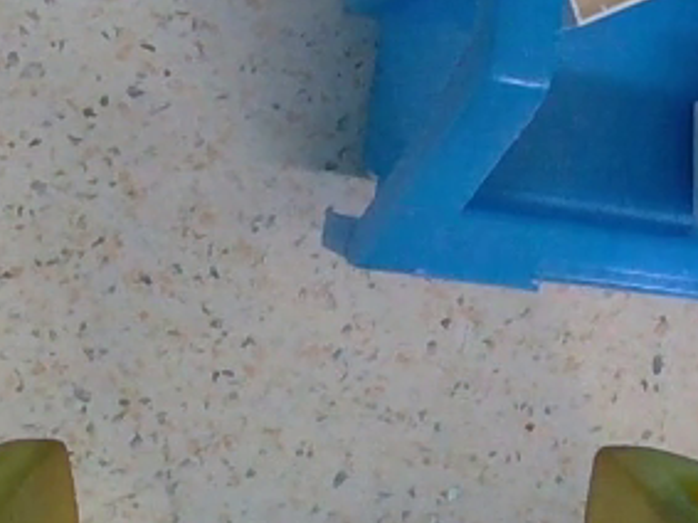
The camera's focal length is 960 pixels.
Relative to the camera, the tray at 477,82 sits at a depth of 0.142 metres.
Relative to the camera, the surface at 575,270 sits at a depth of 0.209 metres.
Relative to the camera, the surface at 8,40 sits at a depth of 0.225 metres.
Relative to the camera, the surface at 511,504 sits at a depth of 0.272 metres.
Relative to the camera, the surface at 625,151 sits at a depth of 0.263 metres.
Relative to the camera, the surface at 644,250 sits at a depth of 0.212 metres.
